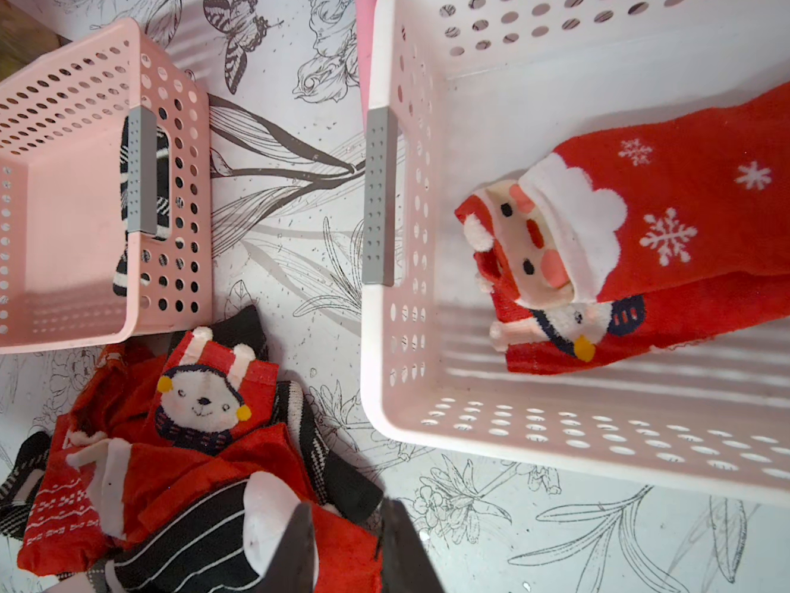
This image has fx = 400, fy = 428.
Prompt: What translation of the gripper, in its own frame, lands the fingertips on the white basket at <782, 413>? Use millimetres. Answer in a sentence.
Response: The TCP reaches the white basket at <782, 413> after a tool-frame translation of 200 mm to the right, 39 mm down and 82 mm forward.

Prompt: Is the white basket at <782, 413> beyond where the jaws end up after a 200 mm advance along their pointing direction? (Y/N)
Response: N

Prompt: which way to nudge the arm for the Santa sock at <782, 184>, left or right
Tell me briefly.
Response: Right.

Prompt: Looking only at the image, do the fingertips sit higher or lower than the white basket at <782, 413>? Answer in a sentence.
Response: The fingertips are lower in the image.

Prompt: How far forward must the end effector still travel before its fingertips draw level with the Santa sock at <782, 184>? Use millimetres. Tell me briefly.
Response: Estimated 111 mm.

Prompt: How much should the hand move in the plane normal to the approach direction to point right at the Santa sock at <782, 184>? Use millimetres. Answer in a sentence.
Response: The sideways and vertical offset from the gripper's axis to the Santa sock at <782, 184> is 184 mm to the right and 52 mm up.

